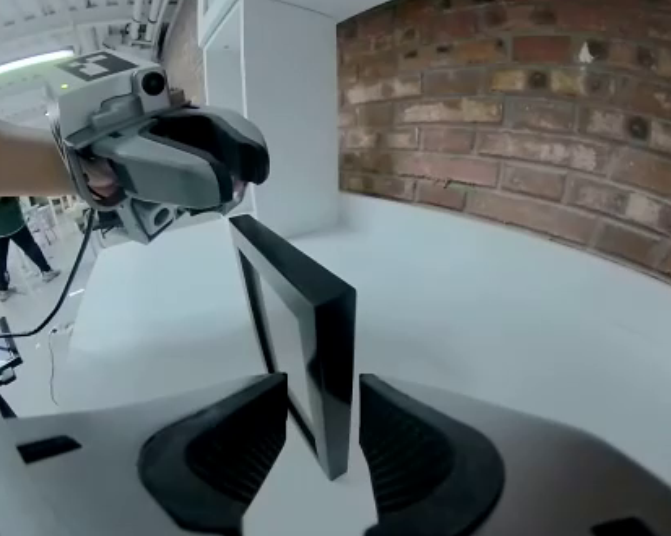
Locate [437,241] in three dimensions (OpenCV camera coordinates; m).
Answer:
(0.195, -0.050, 0.446)

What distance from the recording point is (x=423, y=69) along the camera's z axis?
0.414 m

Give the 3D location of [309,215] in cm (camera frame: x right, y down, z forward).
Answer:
(-6.1, -12.5, 56.6)

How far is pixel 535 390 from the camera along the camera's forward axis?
0.189 metres

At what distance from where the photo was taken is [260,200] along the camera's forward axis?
0.472 m

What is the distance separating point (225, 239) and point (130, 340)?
327 millimetres

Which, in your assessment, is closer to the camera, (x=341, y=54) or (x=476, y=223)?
(x=476, y=223)

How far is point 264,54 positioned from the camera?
1.170ft

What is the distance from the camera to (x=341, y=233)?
54.9 cm

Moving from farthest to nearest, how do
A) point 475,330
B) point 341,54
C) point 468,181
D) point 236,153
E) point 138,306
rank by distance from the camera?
point 341,54 → point 468,181 → point 138,306 → point 475,330 → point 236,153

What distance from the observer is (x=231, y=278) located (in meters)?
0.400

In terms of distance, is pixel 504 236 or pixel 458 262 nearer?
pixel 504 236

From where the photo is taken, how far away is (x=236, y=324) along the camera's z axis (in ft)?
1.002

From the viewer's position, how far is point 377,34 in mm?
442

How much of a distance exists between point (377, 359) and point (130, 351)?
0.306 meters

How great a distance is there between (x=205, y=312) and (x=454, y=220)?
439mm

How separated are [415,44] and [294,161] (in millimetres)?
375

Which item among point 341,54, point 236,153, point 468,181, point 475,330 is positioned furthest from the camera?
point 341,54

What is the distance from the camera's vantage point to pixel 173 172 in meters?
0.098

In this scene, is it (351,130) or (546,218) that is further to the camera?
(351,130)

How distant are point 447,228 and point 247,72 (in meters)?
0.469

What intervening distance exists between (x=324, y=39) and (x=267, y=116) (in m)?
0.237

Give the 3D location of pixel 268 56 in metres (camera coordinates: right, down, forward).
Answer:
(-0.123, -0.404, 0.363)
